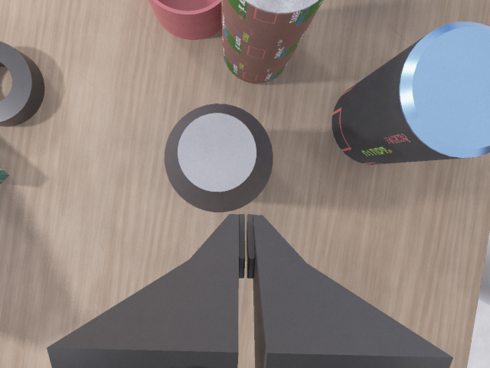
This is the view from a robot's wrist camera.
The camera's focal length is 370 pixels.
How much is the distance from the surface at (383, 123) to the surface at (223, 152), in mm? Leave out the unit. 106
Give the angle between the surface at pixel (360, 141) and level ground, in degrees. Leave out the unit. 90
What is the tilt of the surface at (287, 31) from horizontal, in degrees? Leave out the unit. 90
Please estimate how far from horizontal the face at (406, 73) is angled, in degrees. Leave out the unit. 46
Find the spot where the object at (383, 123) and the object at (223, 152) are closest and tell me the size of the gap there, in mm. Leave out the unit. 64
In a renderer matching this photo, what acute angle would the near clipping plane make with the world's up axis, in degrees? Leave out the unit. 87
